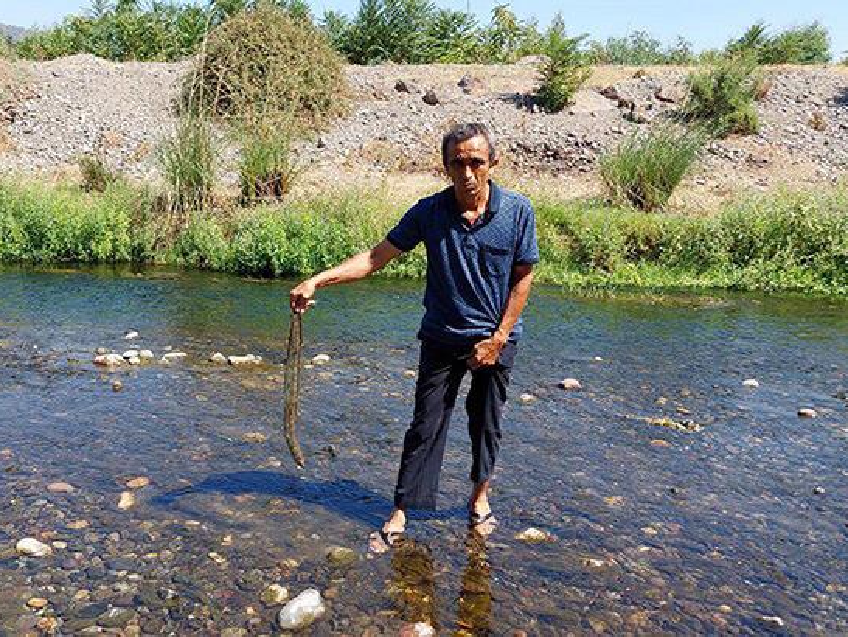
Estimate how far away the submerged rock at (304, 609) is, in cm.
413.7
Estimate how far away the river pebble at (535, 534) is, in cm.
503.9
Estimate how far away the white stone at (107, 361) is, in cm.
864.8
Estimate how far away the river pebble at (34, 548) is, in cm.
468.0
